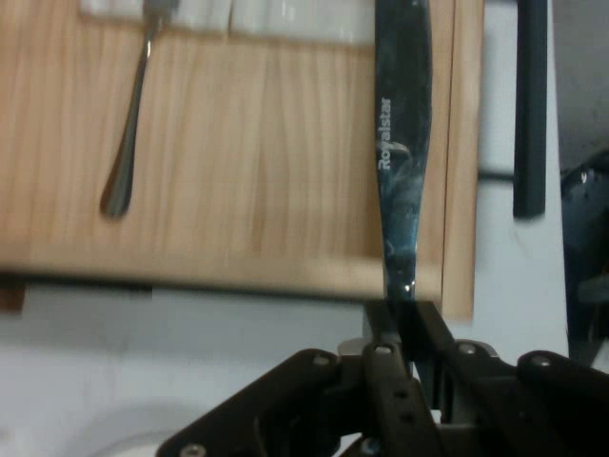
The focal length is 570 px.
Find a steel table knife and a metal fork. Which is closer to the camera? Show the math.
Steel table knife: pixel (402, 104), depth ≈ 17.5 cm
Metal fork: pixel (115, 192), depth ≈ 40.3 cm
Compare the depths: 17.5 < 40.3
Closer to the camera: steel table knife
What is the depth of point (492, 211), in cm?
40.8
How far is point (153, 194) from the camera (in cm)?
40.4
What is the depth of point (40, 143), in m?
0.411
